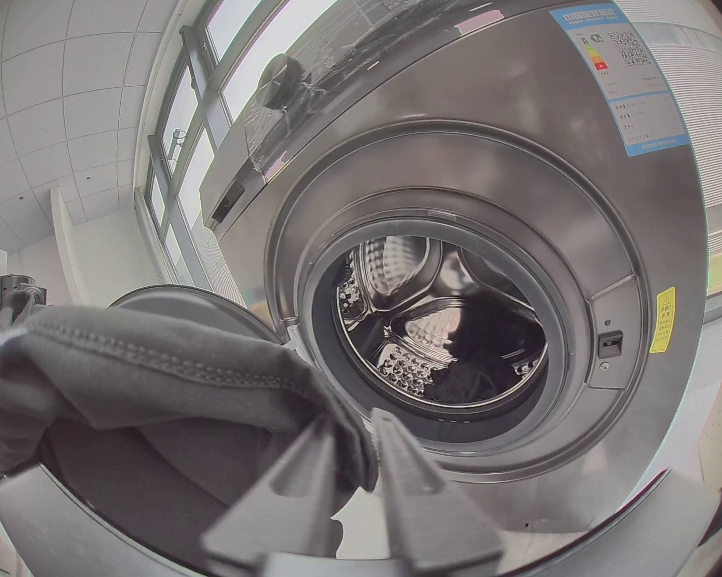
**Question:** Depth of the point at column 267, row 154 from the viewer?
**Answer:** roughly 21.9 cm

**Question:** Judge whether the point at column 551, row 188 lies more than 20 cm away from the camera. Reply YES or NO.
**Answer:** NO

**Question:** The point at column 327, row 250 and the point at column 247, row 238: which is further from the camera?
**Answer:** the point at column 247, row 238

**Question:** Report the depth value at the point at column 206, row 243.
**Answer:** roughly 187.5 cm

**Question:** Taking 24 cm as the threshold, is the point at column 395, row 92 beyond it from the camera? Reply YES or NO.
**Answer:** NO

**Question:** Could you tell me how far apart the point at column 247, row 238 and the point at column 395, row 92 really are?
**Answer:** roughly 26.9 cm

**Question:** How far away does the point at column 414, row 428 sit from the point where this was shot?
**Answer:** roughly 31.1 cm

